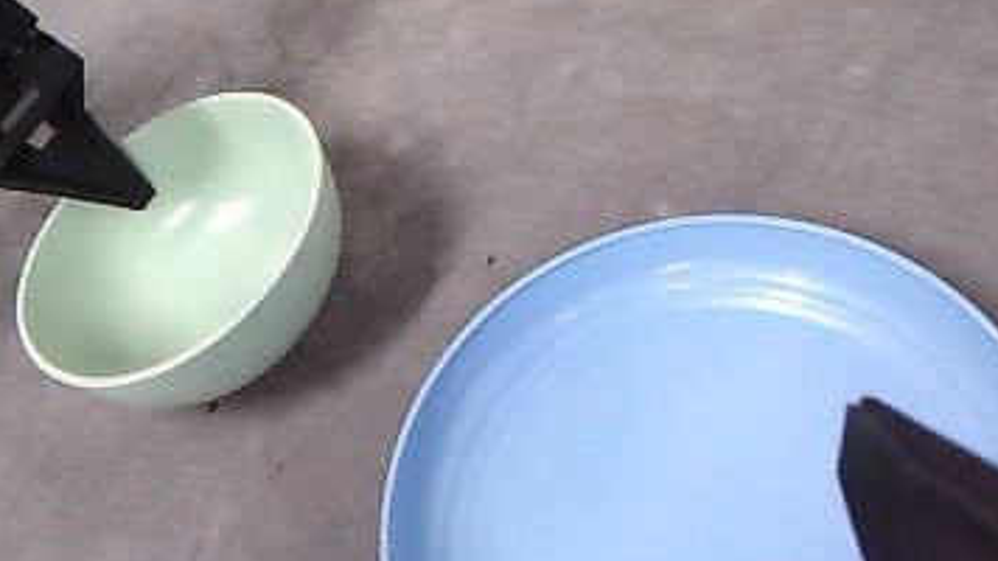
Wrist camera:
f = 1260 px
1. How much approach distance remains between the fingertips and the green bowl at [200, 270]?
36.7 cm
